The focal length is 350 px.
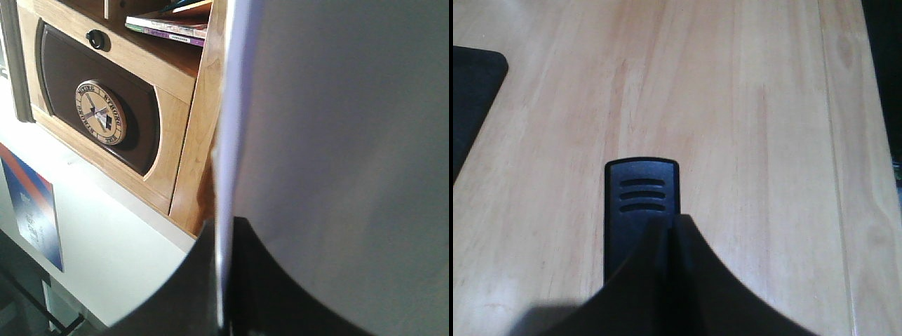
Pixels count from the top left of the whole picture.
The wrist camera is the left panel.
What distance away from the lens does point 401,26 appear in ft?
0.508

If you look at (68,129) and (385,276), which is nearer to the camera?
(385,276)

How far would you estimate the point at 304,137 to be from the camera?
156 millimetres

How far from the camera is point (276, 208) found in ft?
0.690

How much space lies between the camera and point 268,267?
0.277 feet

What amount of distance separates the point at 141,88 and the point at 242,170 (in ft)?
1.899

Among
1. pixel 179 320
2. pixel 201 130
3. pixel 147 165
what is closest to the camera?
pixel 179 320

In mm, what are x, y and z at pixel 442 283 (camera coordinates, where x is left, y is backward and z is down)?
(-121, -193, 72)

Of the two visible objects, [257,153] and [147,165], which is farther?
[147,165]

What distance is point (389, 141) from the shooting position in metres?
0.139

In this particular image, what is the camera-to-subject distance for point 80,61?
0.837 m

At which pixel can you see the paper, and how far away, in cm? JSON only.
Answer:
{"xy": [336, 139], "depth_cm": 14.0}

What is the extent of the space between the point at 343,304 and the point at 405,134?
0.124 m

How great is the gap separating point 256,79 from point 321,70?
9.4 cm

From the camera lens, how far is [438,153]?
0.164 m

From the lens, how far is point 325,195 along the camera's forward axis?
0.500 ft

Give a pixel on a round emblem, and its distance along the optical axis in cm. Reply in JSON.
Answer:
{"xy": [100, 112], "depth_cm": 88.4}

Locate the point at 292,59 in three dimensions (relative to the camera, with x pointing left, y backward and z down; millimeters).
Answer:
(-32, -164, -45)

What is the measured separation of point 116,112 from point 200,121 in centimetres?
25.1
